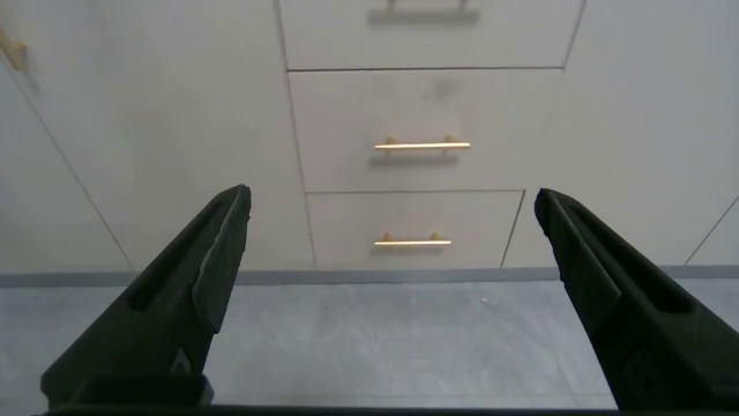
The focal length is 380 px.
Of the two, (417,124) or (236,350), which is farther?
(236,350)

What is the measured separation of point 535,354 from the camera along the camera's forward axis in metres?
0.79

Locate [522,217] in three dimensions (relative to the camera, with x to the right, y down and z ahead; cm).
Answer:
(30.6, 2.3, 74.8)

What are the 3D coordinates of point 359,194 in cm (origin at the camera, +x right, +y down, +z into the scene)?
(-1.5, -2.2, 70.5)

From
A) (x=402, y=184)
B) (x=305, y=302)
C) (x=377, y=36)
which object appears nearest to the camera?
(x=377, y=36)

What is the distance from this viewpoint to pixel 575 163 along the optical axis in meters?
0.67

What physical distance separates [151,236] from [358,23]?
0.59 meters

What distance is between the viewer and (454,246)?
0.80 m

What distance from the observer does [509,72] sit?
557 mm

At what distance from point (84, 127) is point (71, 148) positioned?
5.8cm

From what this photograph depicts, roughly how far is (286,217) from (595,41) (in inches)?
22.91

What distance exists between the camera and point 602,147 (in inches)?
25.40

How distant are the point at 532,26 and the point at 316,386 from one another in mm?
722

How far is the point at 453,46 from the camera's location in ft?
1.75

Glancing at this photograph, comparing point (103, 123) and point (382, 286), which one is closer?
point (103, 123)

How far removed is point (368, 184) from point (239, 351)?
0.46 metres

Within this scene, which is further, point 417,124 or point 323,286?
point 323,286

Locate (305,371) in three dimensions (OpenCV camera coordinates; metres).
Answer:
(-0.127, 0.336, 0.770)

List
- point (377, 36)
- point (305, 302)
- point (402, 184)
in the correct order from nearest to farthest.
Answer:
1. point (377, 36)
2. point (402, 184)
3. point (305, 302)

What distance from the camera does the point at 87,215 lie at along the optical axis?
738 mm

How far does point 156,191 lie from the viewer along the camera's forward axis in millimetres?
698

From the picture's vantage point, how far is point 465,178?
683mm

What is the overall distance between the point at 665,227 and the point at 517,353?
0.41m
